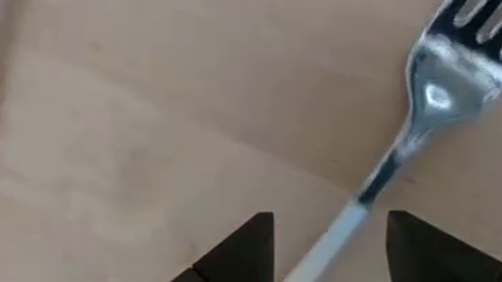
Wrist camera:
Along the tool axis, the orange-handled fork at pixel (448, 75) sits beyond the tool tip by 2 centimetres.
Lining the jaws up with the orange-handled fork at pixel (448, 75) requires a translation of 3 centimetres to the right and 3 centimetres up.
